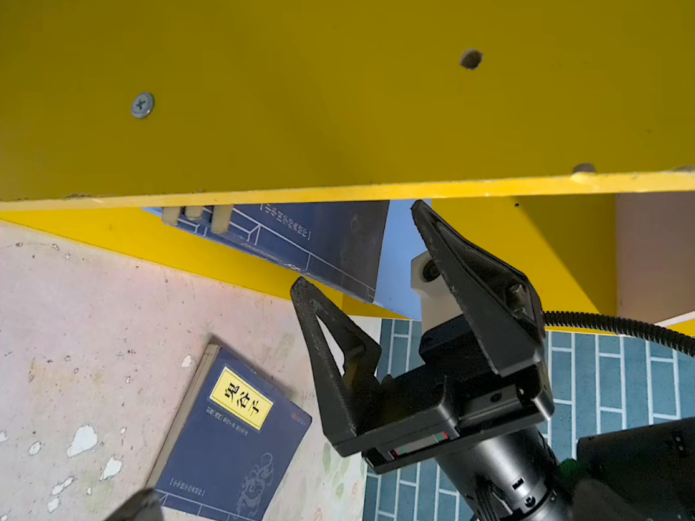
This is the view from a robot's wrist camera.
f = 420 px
Operator: Checking alignment with the navy softcover book at pixel (239, 430): does the arm go left or right?
Robot: left
Operator: From the tips of the fingers, how far forward along the approach axis is the navy softcover book at pixel (239, 430), in centimeters?
Robot: 25.5cm
